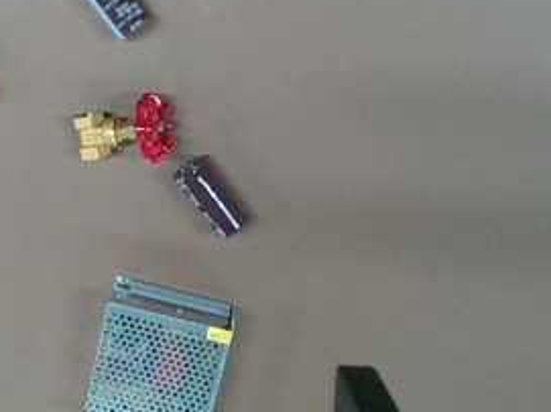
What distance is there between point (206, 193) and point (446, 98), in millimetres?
194 millimetres
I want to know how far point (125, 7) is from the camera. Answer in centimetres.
55.7 centimetres
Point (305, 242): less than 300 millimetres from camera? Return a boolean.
false
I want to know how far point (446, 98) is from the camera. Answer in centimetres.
61.4 centimetres
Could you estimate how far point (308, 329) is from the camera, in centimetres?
66.1 centimetres
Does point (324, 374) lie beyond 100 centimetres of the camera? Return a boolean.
false
